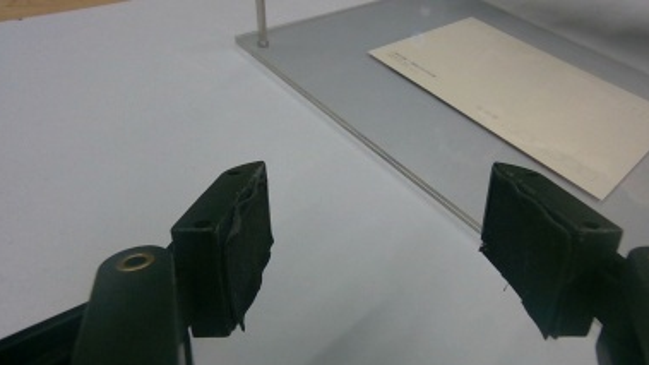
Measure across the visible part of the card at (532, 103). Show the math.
True span ≈ 18.8 cm
Edge pixels: (403, 39), (641, 158)
Span in pixels = √((641 - 403)² + (158 - 39)²) = 266 px
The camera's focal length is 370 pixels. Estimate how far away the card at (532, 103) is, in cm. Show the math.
Distance from the camera = focal length · true span / span in pixels = 370 · 18.8 / 266 = 26.2 cm
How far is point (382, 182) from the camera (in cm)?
19.1
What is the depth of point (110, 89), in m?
0.223
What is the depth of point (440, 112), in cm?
23.8
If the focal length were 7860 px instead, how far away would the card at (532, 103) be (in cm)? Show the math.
Distance from the camera = focal length · true span / span in pixels = 7860 · 18.8 / 266 = 555.5 cm
